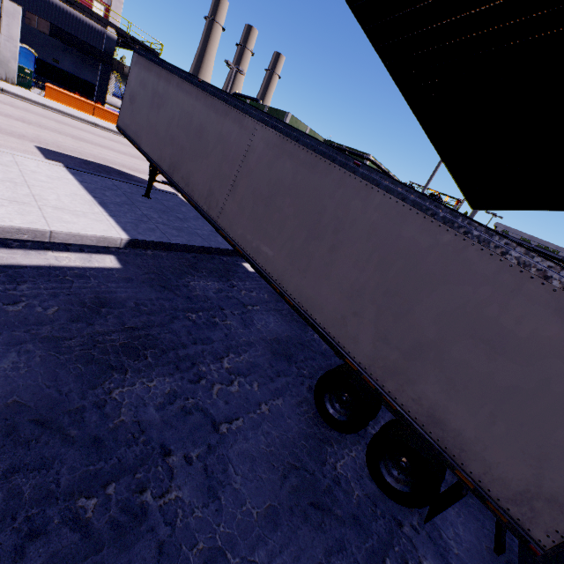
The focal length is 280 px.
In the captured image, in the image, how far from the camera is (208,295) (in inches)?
272

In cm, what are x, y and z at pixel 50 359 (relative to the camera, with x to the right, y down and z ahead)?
(-312, 105, 380)

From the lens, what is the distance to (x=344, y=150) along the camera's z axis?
244 feet

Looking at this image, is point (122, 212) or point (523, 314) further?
point (122, 212)

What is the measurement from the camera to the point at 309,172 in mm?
5273

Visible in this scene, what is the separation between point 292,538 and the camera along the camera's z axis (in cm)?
336

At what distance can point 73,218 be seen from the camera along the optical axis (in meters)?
6.17

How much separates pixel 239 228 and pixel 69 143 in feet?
40.9

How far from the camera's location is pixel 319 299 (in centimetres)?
516

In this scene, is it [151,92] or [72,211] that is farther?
[151,92]

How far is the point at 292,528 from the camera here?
3.45m

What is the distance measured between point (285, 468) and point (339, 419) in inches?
52.3

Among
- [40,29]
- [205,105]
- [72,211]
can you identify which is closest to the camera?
[72,211]

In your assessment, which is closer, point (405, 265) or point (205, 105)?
point (405, 265)

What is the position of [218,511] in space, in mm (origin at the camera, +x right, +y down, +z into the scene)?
(-724, 2636, 3238)

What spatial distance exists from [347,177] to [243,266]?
17.5ft

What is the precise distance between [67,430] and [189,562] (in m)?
1.92

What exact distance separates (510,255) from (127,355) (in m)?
5.50

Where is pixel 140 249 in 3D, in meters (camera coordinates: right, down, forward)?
(-3.63, -0.83, 7.24)

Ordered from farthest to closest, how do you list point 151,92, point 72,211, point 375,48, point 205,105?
1. point 151,92
2. point 205,105
3. point 72,211
4. point 375,48

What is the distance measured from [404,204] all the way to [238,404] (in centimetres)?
407

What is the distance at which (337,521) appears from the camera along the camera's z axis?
3.77 meters

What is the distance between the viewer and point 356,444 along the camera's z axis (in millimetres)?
5074
